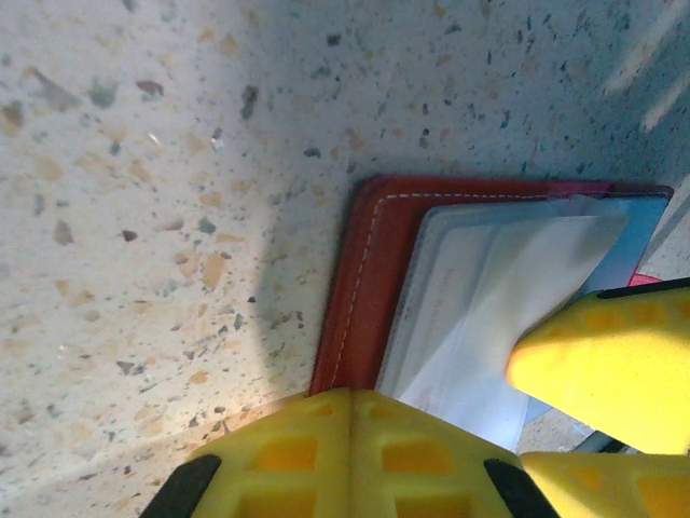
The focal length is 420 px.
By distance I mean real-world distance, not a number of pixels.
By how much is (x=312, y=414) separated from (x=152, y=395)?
2.8cm

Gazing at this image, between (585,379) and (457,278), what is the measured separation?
0.210 feet

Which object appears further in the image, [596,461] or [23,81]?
[596,461]

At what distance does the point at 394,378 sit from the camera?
9.6 cm

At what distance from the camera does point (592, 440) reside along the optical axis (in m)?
0.352

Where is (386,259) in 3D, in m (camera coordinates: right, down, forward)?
(0.008, 0.000, 0.080)

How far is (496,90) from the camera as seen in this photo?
0.083 metres

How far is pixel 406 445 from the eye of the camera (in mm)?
69

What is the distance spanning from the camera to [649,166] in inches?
6.01

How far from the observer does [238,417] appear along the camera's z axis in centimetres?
8.0

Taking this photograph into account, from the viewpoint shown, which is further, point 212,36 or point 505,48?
point 505,48

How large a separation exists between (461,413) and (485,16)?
105 mm

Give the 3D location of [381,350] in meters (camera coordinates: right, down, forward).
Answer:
(0.008, 0.020, 0.091)

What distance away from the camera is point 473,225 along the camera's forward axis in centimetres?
9.0

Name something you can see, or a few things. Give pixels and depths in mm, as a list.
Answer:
- credit cards (485,313): 110 mm

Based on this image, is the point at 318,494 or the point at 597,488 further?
the point at 597,488

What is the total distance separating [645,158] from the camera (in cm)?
14.6

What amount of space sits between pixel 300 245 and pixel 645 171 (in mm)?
146
